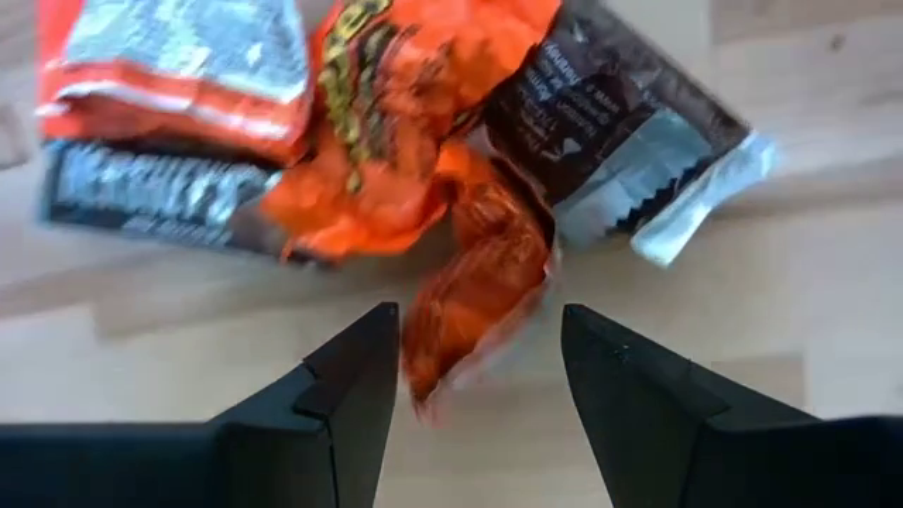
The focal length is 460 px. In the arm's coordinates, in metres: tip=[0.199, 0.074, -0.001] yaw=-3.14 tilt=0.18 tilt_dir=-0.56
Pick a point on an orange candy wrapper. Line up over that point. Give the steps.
Orange candy wrapper: pixel (473, 288)
Going straight down, the gripper lands at: (495, 329)
Offset right in the image ≈ -0.005 m
Offset up in the image ≈ 0.012 m
Image right, in the arm's axes = (cos(yaw), sin(yaw)) = (cos(-3.14), sin(-3.14)) = (-1.000, -0.002)
Image up, in the arm's axes = (-sin(yaw), cos(yaw)) = (0.002, -1.000)
Move = offset right × image right + offset up × image up = -0.005 × (-1.000, -0.002) + 0.012 × (0.002, -1.000) = (0.005, -0.012) m
Goal = tip + move = (0.199, 0.074) + (0.005, -0.012) = (0.204, 0.062) m
Distance to move = √(0.005² + (-0.012)²) = 0.013 m
Lined up to begin with (within 0.02 m)? 0.013 < 0.02, so yes
